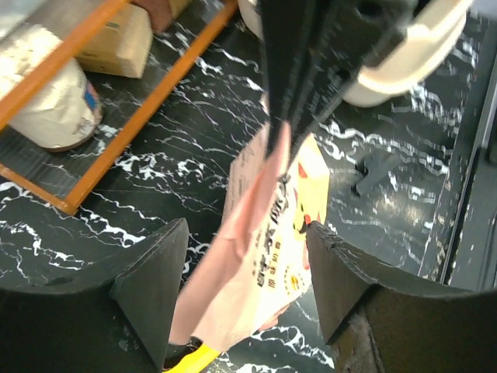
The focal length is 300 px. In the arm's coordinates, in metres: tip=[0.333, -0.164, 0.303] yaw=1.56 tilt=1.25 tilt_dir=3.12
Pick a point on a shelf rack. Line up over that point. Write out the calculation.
Shelf rack: pixel (26, 165)
Spot straight below the gripper: (245, 231)
Gap right in the image ≈ -0.316 m
Gap up in the image ≈ 0.159 m
Image right, in the arm's axes = (cos(yaw), sin(yaw)) = (cos(1.56), sin(1.56)) = (0.011, 1.000)
Image up, in the arm's axes = (-sin(yaw), cos(yaw)) = (-1.000, 0.011)
Move = gap right * image right + gap up * image up = -0.316 * (0.011, 1.000) + 0.159 * (-1.000, 0.011) = (-0.162, -0.314) m
Target = tip + move = (0.333, -0.164) + (-0.162, -0.314) = (0.171, -0.478) m
Distance to move = sqrt((-0.162)^2 + (-0.314)^2) = 0.353 m
Lined up already (within 0.02 m)? 0.353 >= 0.02, so no
